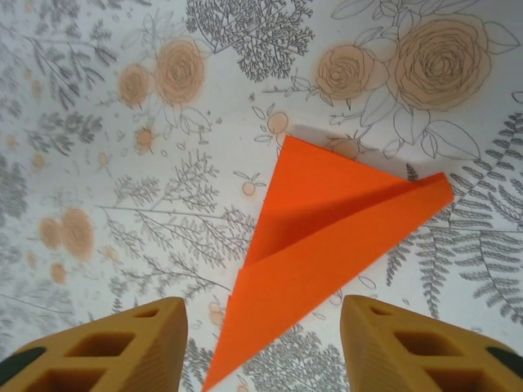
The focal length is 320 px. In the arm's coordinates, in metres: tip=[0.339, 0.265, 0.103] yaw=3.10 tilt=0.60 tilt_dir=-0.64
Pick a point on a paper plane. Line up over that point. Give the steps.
Paper plane: at (327, 249)
Going straight down, the gripper lands at: (343, 243)
Error right in the image ~ -0.008 m
Error up in the image ~ -0.004 m
Image right, in the arm's axes = (cos(yaw), sin(yaw)) = (cos(3.10), sin(3.10)) = (-0.999, 0.042)
Image up, in the arm's axes = (-sin(yaw), cos(yaw)) = (-0.042, -0.999)
Move = error right * image right + error up * image up = -0.008 * (-0.999, 0.042) + (-0.004) * (-0.042, -0.999) = (0.008, 0.004) m
Target = tip + move = (0.339, 0.265) + (0.008, 0.004) = (0.347, 0.269) m
Distance to move = sqrt(0.008**2 + 0.004**2) = 0.009 m
Lined up before moving (within 0.02 m)? 0.009 < 0.02, so yes
